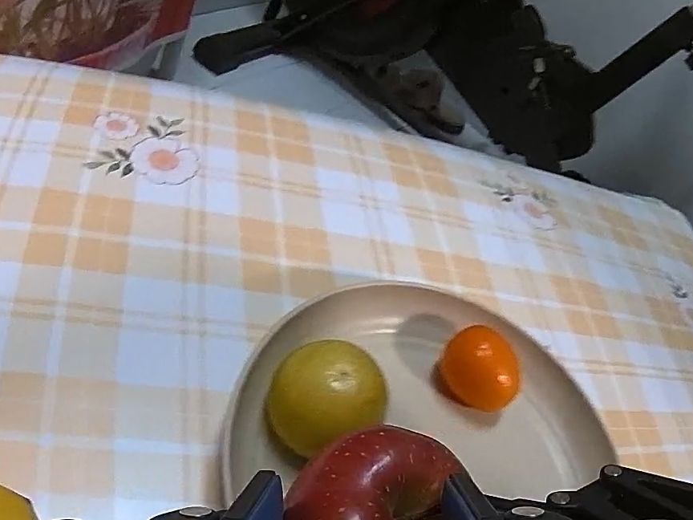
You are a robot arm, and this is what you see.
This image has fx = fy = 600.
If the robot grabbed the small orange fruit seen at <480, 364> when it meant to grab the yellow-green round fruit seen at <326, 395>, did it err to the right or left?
right
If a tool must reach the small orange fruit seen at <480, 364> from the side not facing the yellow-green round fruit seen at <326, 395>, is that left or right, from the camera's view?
right
